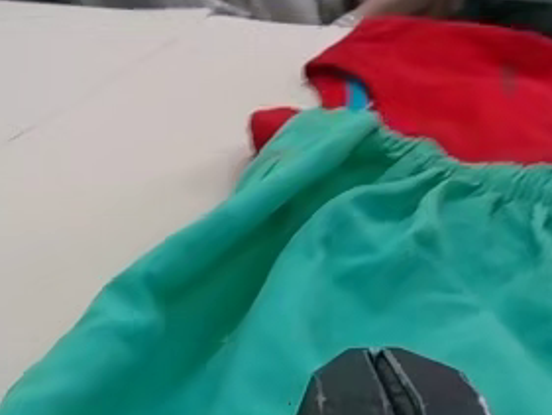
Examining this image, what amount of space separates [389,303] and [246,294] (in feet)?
0.14

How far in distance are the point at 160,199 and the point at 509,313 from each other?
6.96 inches

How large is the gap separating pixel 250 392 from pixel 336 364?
4.20 inches

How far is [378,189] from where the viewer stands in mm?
273

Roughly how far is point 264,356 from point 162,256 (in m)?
0.04

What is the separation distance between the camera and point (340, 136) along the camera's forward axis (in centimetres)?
28.9

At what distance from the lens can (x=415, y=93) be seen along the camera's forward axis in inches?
16.77

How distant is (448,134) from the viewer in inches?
14.83

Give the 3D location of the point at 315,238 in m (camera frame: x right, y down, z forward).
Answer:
(0.012, 0.010, 0.242)

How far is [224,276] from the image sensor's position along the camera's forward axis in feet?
0.76

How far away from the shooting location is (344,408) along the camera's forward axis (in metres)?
0.07

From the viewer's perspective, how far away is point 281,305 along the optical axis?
0.21m

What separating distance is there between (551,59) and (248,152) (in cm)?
21.1

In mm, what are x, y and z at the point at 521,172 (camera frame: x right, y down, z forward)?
(91, -13, 288)

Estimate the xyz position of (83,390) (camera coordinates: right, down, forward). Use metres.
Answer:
(-0.043, 0.041, 0.169)

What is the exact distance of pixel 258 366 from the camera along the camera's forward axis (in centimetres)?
19.3

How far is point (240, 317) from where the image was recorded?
22.4 centimetres
